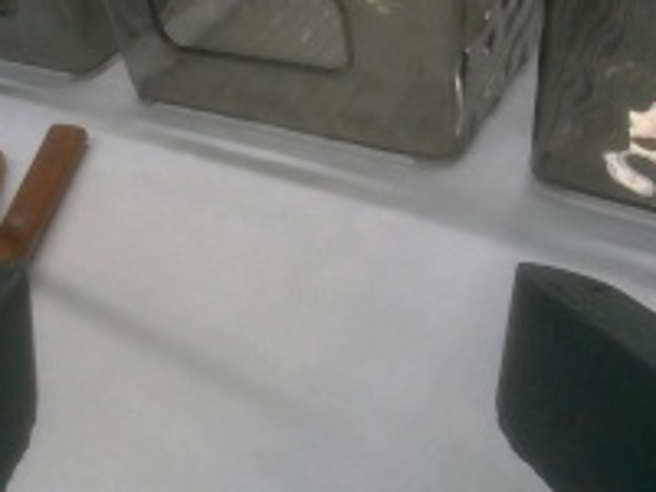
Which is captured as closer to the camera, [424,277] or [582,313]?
[582,313]

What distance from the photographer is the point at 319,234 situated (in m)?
0.24

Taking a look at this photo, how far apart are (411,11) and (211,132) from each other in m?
0.10

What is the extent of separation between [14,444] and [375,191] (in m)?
0.18

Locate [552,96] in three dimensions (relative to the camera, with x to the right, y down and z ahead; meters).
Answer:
(0.062, -0.042, 0.215)

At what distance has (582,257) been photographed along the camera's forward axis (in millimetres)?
217

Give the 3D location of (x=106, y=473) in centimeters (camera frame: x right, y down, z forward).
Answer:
(-5.9, 6.1, 18.3)

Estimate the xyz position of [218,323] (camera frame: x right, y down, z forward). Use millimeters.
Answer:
(-34, 24, 215)

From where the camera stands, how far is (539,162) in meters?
0.23

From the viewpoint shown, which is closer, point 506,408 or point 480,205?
point 506,408

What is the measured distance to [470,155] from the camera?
0.25m

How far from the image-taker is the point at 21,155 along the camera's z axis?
294 mm

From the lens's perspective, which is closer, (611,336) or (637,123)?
(611,336)

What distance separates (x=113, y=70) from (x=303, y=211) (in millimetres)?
148

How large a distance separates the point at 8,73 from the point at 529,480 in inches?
12.16

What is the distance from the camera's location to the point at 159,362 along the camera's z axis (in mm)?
208

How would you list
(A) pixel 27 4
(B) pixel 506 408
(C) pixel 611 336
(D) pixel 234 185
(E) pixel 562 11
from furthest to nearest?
1. (A) pixel 27 4
2. (D) pixel 234 185
3. (E) pixel 562 11
4. (B) pixel 506 408
5. (C) pixel 611 336

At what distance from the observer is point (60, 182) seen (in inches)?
10.40

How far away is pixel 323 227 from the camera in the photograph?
0.24 metres

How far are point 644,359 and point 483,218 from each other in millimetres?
155

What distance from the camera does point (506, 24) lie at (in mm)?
250

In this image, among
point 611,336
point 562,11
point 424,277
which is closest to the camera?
point 611,336

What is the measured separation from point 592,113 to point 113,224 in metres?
0.16
